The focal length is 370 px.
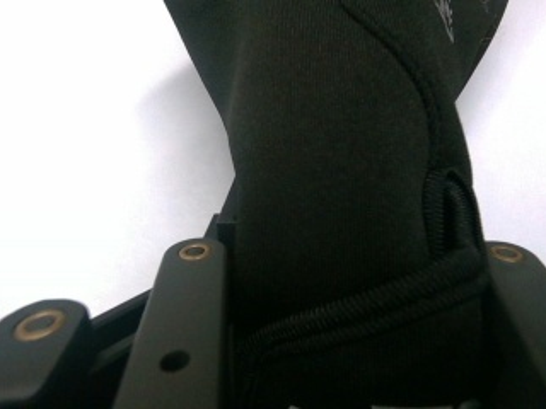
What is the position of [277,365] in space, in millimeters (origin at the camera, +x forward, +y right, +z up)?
(69, 1, -30)

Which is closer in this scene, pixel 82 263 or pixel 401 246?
pixel 401 246

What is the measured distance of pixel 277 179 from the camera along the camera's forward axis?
74mm

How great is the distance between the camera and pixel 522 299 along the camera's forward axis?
0.06 m

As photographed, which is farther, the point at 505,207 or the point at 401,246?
the point at 505,207

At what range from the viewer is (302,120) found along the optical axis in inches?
2.82

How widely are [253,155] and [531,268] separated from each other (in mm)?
61

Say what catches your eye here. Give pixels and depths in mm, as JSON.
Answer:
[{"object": "black glove", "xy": [328, 171], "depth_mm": 70}]

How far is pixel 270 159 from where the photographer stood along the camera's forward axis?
0.07 m

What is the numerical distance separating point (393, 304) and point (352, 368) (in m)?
0.01

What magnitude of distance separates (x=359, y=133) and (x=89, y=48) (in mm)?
131

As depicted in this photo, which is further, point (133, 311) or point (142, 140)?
point (142, 140)

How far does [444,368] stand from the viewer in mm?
66

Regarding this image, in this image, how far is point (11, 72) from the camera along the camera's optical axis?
0.15 m

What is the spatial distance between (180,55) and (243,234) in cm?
10.2

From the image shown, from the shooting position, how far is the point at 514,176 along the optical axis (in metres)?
0.13

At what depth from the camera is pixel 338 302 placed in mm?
68

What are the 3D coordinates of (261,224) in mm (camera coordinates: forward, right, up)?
(75, -2, -4)
